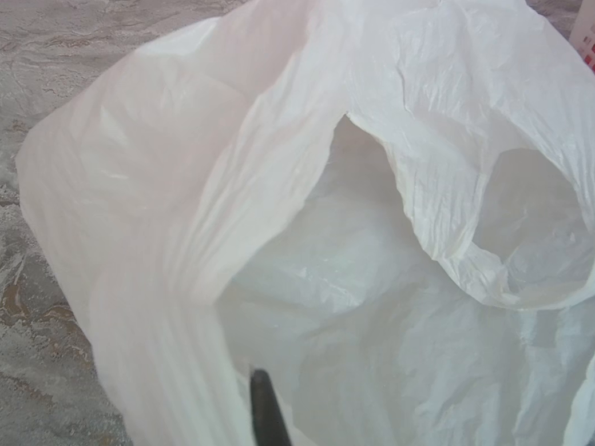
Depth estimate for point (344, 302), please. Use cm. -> About 30.3 centimeters from the camera.
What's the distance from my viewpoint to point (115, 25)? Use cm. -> 40.6 centimeters or so.
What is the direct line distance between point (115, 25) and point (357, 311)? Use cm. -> Estimated: 38.9 centimeters.
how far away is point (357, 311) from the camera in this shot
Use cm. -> It's about 30.3 centimeters away.
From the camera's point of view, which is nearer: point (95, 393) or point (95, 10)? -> point (95, 393)
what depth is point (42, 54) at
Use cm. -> Somewhere near 38.1 centimeters.
